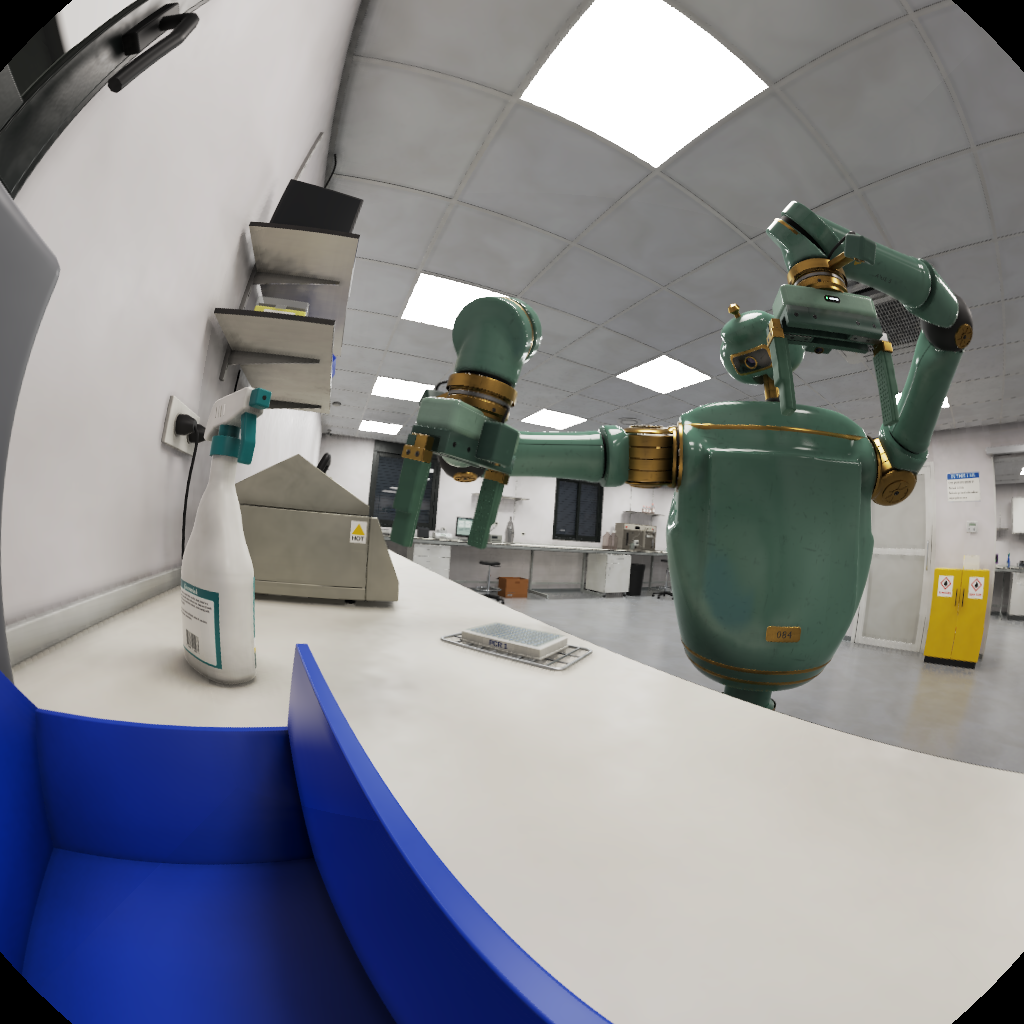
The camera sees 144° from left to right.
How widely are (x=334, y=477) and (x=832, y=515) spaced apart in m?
6.524

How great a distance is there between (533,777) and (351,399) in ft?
15.426

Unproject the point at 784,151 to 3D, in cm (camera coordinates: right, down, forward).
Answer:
(96.6, -127.8, 79.4)

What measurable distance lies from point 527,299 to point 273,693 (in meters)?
2.392

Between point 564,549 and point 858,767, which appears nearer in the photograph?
point 858,767

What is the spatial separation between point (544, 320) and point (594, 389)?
1.298 metres

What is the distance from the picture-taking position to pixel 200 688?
25.7 cm

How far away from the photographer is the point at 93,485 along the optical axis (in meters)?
0.305

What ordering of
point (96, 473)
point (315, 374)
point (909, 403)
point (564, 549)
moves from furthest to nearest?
point (564, 549) → point (315, 374) → point (909, 403) → point (96, 473)

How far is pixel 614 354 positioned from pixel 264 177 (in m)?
2.647

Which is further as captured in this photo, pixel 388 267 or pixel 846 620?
pixel 388 267

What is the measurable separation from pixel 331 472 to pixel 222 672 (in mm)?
6398

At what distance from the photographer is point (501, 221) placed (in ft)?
4.970

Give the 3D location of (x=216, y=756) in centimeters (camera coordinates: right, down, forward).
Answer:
(-12.8, 10.6, 12.1)

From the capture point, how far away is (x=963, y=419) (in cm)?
218.3

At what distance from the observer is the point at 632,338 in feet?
8.322

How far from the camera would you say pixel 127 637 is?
0.300m

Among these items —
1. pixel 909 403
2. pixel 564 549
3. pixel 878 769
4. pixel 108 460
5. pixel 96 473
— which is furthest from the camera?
pixel 564 549

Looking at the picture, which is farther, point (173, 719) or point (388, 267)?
point (388, 267)

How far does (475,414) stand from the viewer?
351 millimetres

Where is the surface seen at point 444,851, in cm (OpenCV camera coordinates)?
(-3.3, 16.4, 14.7)

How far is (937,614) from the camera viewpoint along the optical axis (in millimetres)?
2290

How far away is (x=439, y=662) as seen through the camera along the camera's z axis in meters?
0.453
